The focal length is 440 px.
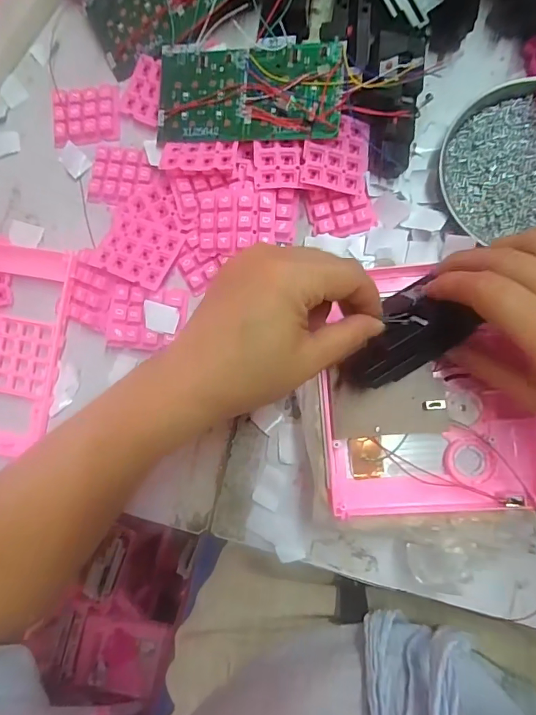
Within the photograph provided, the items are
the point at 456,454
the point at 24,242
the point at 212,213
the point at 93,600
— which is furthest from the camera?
the point at 93,600

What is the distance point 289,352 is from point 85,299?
0.674 feet

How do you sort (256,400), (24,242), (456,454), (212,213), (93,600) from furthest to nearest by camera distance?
1. (93,600)
2. (24,242)
3. (212,213)
4. (456,454)
5. (256,400)

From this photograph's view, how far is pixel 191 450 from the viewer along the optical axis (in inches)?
13.09

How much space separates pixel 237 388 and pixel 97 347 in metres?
0.19

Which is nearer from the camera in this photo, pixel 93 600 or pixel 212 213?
pixel 212 213

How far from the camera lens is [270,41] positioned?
32.7 cm

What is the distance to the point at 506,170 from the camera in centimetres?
33.2

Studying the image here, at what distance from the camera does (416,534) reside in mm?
283

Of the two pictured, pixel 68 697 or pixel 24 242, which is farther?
pixel 68 697

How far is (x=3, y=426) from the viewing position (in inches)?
13.95

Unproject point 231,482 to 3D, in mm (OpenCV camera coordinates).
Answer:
(-28, 96, 334)

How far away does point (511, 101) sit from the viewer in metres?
0.33

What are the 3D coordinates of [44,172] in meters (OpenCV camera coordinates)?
(-0.194, -0.160, 0.379)

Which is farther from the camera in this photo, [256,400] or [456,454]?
[456,454]

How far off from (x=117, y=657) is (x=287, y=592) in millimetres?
514

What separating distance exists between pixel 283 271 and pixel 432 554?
212mm

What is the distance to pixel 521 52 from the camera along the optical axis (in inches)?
13.64

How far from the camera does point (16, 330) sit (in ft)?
1.16

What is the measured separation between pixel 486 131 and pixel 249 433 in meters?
0.29

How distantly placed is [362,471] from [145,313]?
196mm

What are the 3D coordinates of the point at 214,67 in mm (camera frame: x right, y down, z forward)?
(-41, -224, 338)

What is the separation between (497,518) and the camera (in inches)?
11.05
